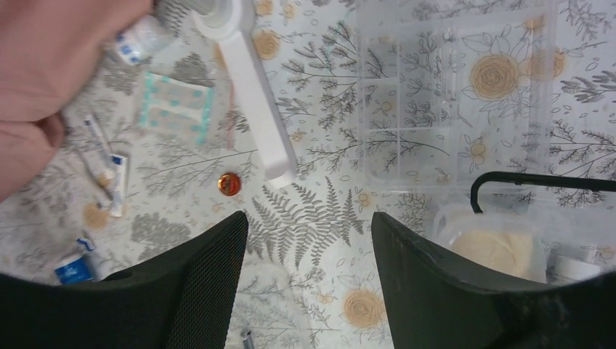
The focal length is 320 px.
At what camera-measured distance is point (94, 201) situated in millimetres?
413

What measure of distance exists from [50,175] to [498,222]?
528 millimetres

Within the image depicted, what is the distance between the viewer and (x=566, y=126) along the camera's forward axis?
272 millimetres

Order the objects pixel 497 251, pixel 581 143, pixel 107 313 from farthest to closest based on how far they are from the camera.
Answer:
pixel 581 143 > pixel 497 251 > pixel 107 313

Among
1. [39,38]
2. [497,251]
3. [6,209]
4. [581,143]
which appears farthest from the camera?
[6,209]

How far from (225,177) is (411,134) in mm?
204

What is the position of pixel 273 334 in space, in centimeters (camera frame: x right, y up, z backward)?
(-4.5, -18.6, -37.3)

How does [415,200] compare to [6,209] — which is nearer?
[415,200]

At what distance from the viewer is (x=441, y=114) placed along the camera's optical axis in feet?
0.970

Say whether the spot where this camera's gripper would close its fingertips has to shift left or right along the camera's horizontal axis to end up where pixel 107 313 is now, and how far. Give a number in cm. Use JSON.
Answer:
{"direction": "left", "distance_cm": 3.1}

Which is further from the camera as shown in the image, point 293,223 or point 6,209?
point 6,209

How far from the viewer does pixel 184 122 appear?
14.23 inches

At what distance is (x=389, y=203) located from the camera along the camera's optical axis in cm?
31.9

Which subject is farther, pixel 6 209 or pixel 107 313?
pixel 6 209

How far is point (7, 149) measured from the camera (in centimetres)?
36.8

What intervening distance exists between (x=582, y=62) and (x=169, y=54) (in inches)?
15.94

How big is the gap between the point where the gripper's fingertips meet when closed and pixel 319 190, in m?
0.186

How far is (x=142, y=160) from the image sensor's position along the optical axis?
385 mm

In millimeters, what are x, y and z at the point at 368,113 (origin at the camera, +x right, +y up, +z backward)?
(57, 64, -312)

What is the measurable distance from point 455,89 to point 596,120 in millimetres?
118

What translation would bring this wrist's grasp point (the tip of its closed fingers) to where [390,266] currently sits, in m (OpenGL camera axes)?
(0.030, -0.014, 0.035)

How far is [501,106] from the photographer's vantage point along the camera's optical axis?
28.2 centimetres

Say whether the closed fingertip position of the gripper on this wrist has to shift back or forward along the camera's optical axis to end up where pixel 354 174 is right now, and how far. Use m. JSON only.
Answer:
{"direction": "forward", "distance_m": 0.174}

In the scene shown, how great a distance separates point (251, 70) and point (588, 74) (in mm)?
299

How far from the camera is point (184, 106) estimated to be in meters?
0.358

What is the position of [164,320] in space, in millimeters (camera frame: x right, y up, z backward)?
(-31, -30, -67)

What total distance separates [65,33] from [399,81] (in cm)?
35.7
